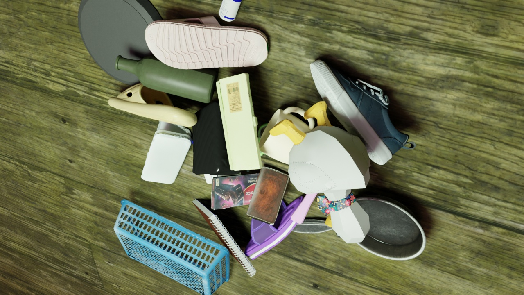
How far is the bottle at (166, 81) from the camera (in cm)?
79.1
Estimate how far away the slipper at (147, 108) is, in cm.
85.9
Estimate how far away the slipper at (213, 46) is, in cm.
74.2
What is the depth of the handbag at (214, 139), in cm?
84.1
